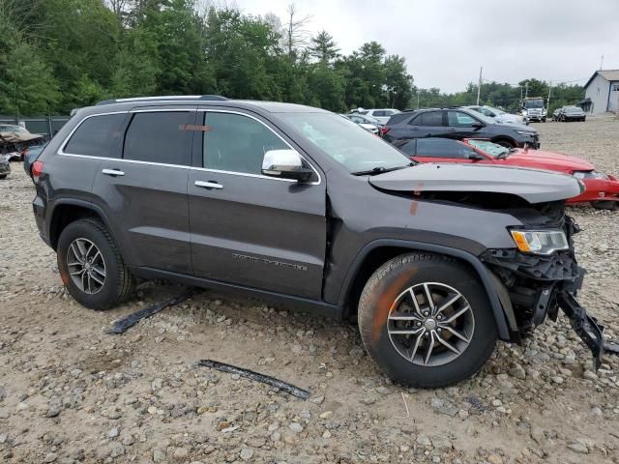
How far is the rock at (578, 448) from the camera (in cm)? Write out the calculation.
Endpoints: (567, 446), (588, 448)
True span ≈ 10.6 cm
Apparent span = sqrt((588 - 567)^2 + (448 - 446)^2) = 21 px
Focal length ≈ 510 px
Depth = focal length * true span / apparent span = 510 * 10.6 / 21 = 257.4 cm
